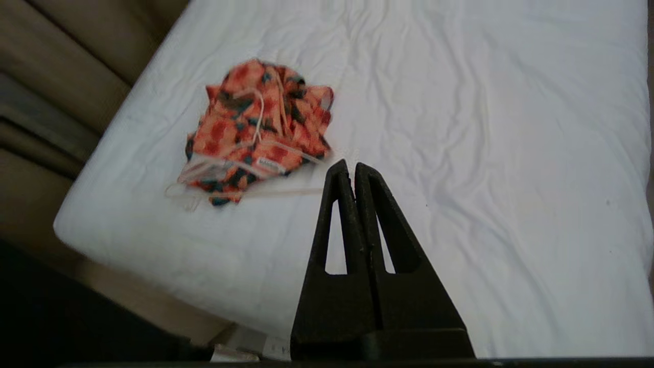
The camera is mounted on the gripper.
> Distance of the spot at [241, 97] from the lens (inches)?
Depth: 28.5 in.
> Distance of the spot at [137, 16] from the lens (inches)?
Depth: 55.4 in.
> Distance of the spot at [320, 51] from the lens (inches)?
Depth: 32.4 in.
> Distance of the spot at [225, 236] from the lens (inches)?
Depth: 26.3 in.
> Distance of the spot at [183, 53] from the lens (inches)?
Depth: 36.6 in.
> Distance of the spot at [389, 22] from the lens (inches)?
Depth: 31.9 in.
